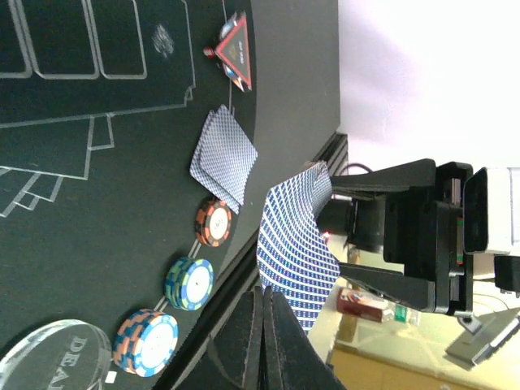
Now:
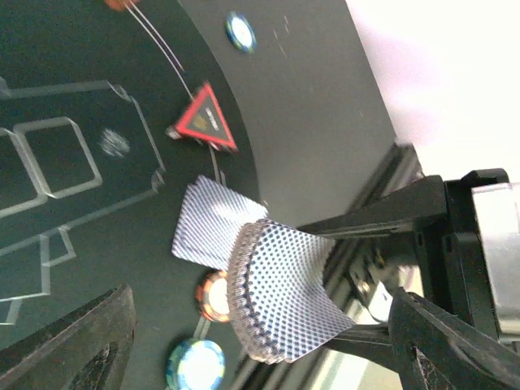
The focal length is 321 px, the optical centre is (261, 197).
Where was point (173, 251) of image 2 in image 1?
[190, 170]
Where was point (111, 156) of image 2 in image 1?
[158, 54]
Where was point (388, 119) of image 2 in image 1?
[339, 106]
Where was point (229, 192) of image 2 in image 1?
[239, 130]
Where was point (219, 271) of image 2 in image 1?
[220, 201]
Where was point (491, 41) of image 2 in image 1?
[434, 69]
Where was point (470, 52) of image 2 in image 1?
[417, 71]
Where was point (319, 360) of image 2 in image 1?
hidden
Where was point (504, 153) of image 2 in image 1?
hidden
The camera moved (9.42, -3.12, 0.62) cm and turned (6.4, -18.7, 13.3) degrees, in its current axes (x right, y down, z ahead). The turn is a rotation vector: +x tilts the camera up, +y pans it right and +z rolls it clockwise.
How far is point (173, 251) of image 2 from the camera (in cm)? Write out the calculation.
Same point in image 1: (190, 170)
Lens distortion: small
Without the rotation = (190, 170) rotated by (-6.4, 18.7, -13.3) degrees = (295, 211)
Disparity in x = 295 - 173 = 122 px
Pixels from centre = 295 - 261 = 34 px
Depth = (focal length × move right - pixels from centre × move ahead) / disparity = (321 × 9.42 - 34 × 0.62) / 122 = (3023.82 - 21.08) / 122 = 3002.74 / 122 = 24.6 cm
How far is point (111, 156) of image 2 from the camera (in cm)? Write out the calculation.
Same point in image 1: (158, 54)
Lens distortion: small
Without the rotation = (158, 54) rotated by (-6.4, 18.7, -13.3) degrees = (244, 115)
Disparity in x = 244 - 111 = 133 px
Pixels from centre = 244 - 261 = -17 px
Depth = (focal length × move right - pixels from centre × move ahead) / disparity = (321 × 9.42 - (-17) × 0.62) / 133 = (3023.82 - (-10.54)) / 133 = 3034.36 / 133 = 22.8 cm
